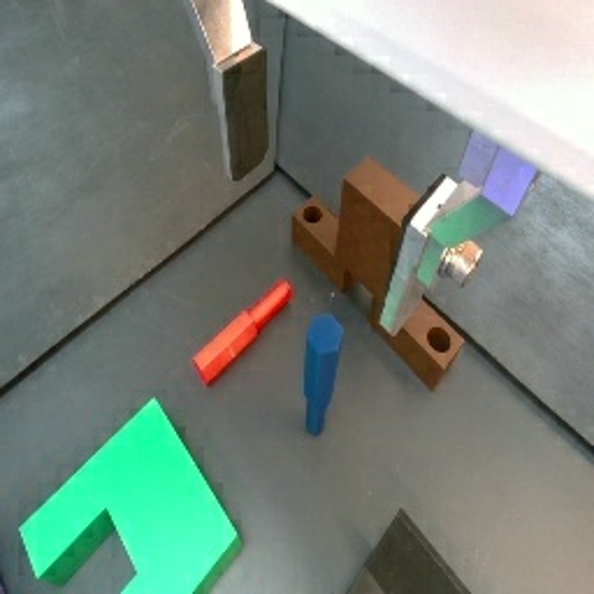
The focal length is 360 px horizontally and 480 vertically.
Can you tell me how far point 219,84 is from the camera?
0.498ft

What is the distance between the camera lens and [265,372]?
0.32 meters

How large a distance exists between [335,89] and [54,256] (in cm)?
30.5

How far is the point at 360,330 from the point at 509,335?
0.417 ft

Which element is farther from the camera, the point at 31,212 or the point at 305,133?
the point at 305,133

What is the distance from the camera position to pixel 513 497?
270mm

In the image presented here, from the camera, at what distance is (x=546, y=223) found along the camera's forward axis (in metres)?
0.30

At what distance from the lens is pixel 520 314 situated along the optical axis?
0.31 m

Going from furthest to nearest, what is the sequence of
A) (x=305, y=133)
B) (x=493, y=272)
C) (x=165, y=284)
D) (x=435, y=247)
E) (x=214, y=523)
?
(x=305, y=133) > (x=165, y=284) > (x=493, y=272) > (x=214, y=523) > (x=435, y=247)

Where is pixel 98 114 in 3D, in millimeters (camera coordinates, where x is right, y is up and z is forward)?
(-173, 125, 325)

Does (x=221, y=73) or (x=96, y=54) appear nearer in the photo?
(x=221, y=73)

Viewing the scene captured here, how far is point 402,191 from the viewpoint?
271 millimetres

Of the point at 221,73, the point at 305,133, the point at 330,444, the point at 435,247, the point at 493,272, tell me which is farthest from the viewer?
the point at 305,133

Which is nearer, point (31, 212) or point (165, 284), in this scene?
point (31, 212)

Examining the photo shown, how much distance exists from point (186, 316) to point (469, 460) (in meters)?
0.26

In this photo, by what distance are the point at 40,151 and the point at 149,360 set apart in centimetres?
16.1

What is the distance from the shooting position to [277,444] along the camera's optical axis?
287 millimetres

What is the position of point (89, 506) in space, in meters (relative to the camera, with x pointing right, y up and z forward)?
(-0.132, -0.102, 0.237)

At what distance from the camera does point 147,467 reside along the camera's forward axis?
0.815ft

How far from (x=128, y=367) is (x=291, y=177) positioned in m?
0.24

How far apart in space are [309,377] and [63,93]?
279 mm

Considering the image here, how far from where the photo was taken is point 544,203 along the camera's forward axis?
0.30m

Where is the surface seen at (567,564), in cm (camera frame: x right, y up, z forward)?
(19.2, -13.8, 25.0)
